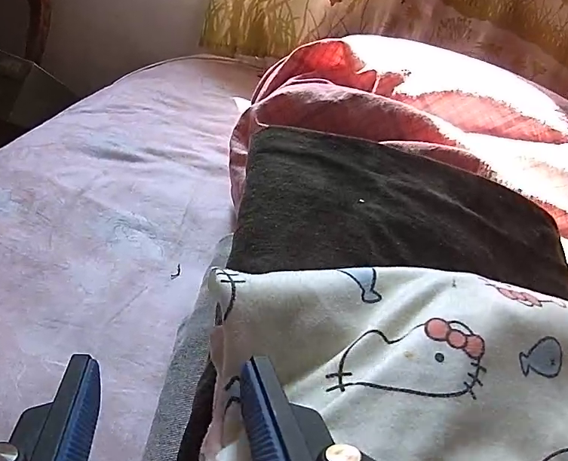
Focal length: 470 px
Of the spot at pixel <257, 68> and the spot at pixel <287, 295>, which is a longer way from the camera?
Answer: spot at pixel <257, 68>
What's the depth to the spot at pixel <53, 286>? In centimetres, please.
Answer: 33.8
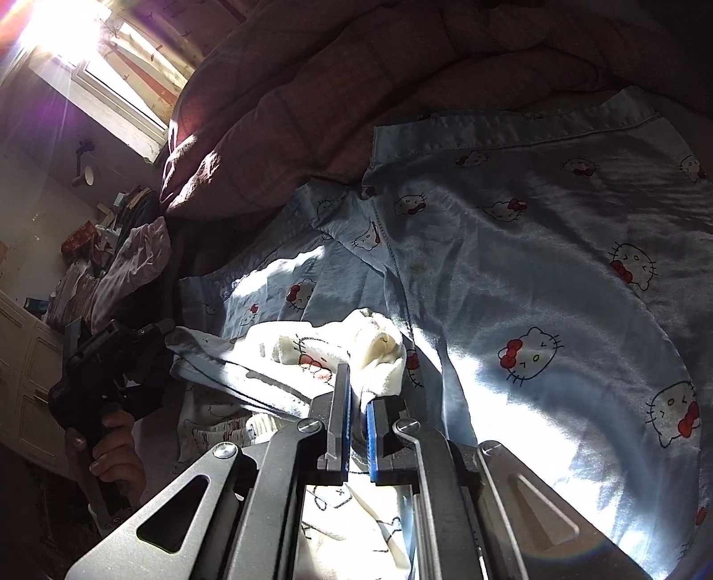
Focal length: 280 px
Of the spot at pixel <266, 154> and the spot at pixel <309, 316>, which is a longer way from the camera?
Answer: spot at pixel <266, 154>
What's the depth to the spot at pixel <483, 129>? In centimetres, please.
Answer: 19.3
